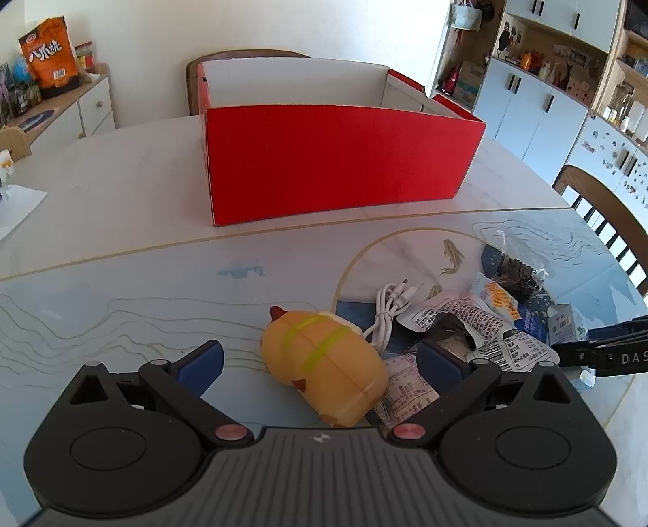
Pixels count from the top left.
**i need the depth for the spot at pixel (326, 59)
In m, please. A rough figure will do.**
Roughly 0.35 metres.

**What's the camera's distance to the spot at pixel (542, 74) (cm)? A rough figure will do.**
Its depth is about 153 centimetres.

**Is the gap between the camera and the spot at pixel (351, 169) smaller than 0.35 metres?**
yes

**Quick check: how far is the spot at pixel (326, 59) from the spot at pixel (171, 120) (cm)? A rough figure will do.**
Approximately 26 centimetres.

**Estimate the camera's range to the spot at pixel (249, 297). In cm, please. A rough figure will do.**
Close to 21 centimetres.

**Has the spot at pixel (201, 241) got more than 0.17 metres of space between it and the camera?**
yes

